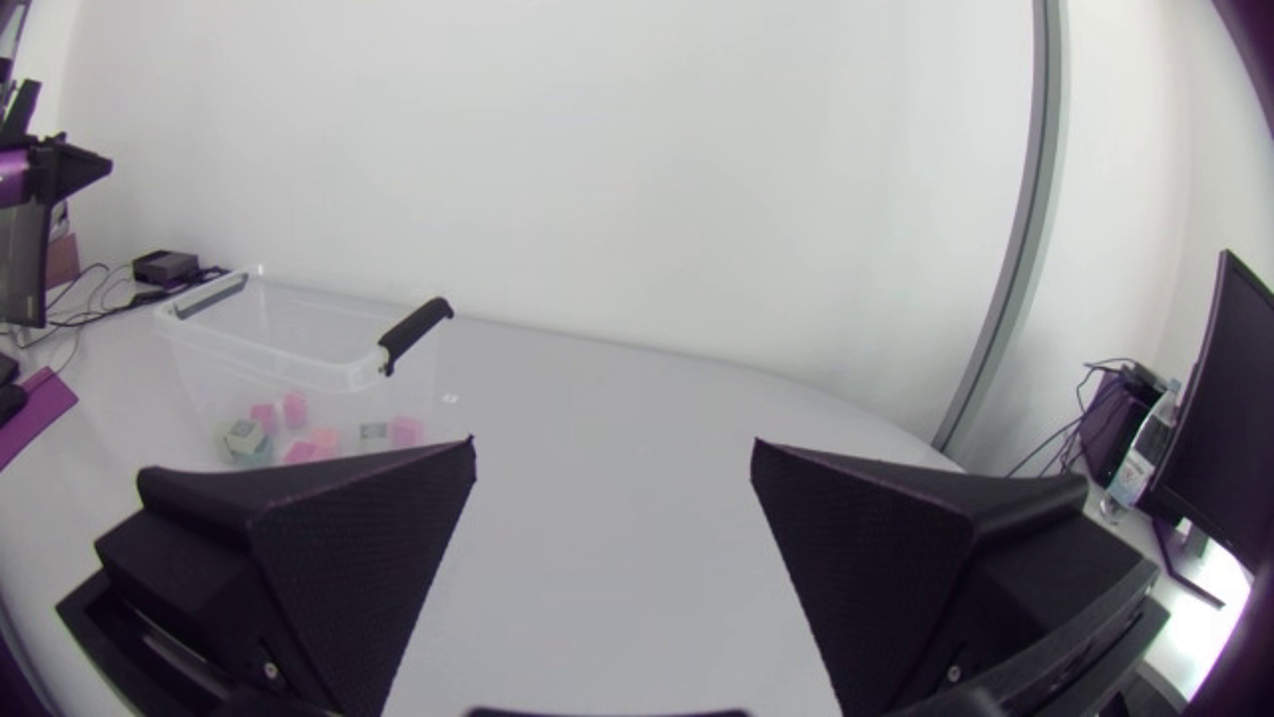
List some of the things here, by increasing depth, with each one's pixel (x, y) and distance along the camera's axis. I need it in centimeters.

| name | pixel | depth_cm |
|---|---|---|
| clear plastic container | [275, 367] | 24.5 |
| pink cube | [295, 409] | 27.3 |
| pink cube | [325, 441] | 29.6 |

